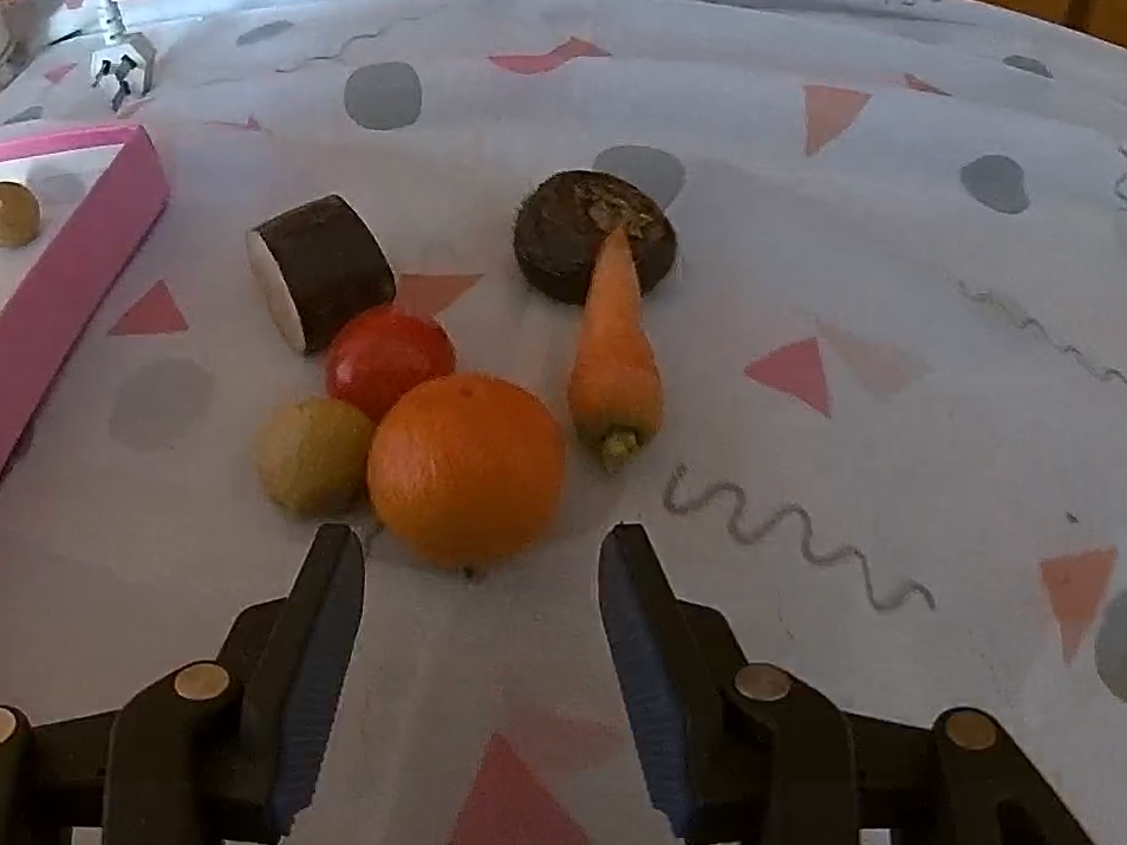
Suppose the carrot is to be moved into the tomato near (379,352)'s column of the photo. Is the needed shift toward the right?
no

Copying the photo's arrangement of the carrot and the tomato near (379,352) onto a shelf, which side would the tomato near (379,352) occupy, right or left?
left

